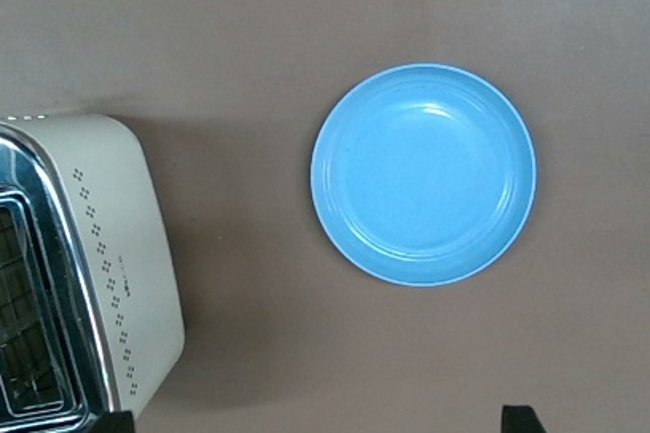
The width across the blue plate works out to 20 centimetres.
